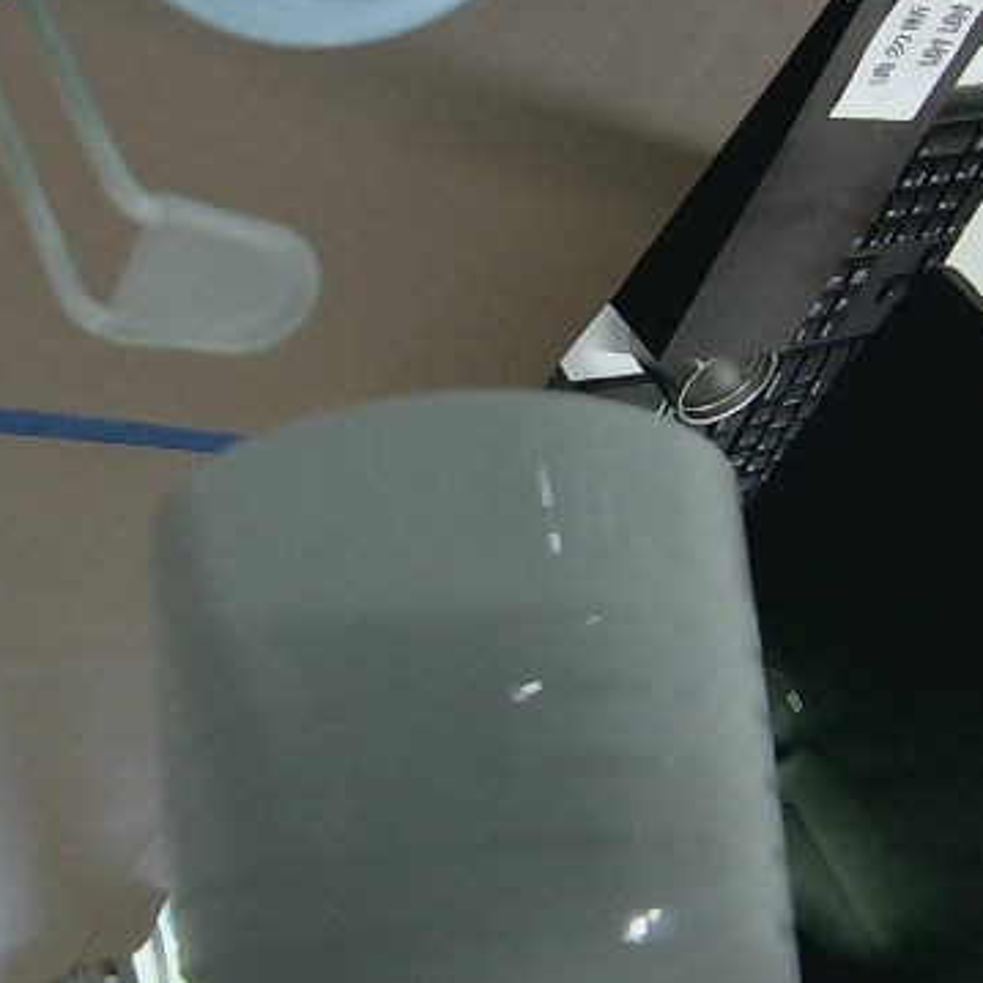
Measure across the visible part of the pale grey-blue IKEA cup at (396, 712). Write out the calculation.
Real size ≈ 6.5 cm
Edges: (159, 720), (764, 700)
Size in the image = sqrt((764 - 159)^2 + (720 - 700)^2) = 605 px
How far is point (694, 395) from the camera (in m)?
0.611
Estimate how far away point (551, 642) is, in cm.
12.0
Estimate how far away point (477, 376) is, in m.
0.456
